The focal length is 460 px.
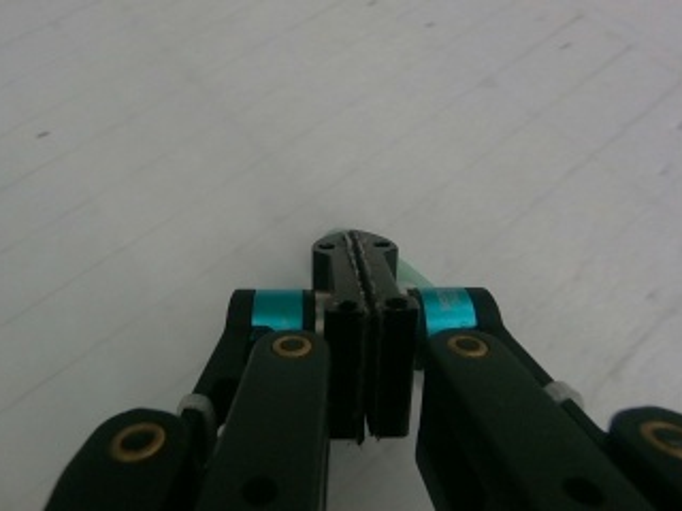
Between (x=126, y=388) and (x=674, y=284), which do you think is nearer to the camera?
(x=126, y=388)

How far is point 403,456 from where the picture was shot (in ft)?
0.320

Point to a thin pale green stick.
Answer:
(416, 279)

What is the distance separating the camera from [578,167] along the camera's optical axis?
0.137 m

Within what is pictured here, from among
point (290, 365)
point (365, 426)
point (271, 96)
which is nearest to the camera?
point (290, 365)

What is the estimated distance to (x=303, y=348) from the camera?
7.0cm

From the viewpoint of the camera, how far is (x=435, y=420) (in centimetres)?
6.9

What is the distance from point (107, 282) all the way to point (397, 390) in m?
0.078

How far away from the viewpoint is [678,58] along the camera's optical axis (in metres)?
0.160

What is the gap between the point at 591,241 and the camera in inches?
4.96

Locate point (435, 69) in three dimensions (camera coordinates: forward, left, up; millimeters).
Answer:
(153, -30, 61)

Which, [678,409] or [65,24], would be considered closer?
[678,409]

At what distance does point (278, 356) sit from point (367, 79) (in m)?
0.111

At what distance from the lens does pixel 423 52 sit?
156mm

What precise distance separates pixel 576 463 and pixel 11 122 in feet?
0.540

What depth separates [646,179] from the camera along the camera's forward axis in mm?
136

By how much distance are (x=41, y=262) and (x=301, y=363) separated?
0.290ft

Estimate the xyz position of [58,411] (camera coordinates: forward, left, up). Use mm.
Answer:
(98, 63, -35)
